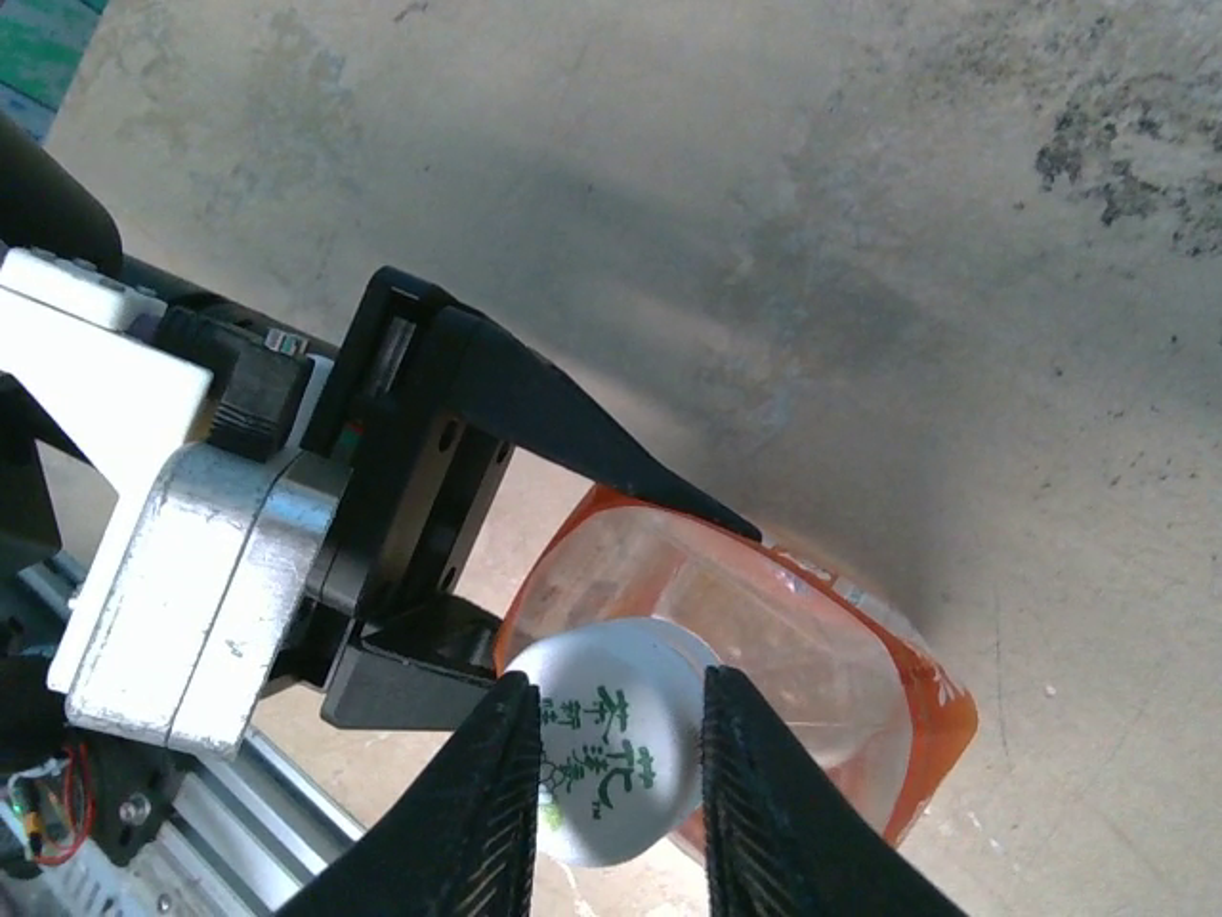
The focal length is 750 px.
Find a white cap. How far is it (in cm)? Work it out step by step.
Pixel: (621, 682)
Endpoints: (605, 621), (644, 849)
Apparent size = sqrt((644 - 605)**2 + (849 - 621)**2) = 231 px
Actual size ~ 2.8 cm
Depth = focal length * actual size / apparent size = 750 * 2.8 / 231 = 9.1 cm
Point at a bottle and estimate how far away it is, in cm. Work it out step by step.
Pixel: (863, 692)
Endpoints: (537, 564), (962, 750)
Apparent size = sqrt((962 - 537)**2 + (750 - 564)**2) = 464 px
Actual size ~ 9.4 cm
Depth = focal length * actual size / apparent size = 750 * 9.4 / 464 = 15.2 cm
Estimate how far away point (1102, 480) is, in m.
0.257
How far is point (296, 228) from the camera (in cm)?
41.1
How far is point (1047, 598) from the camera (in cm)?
25.9
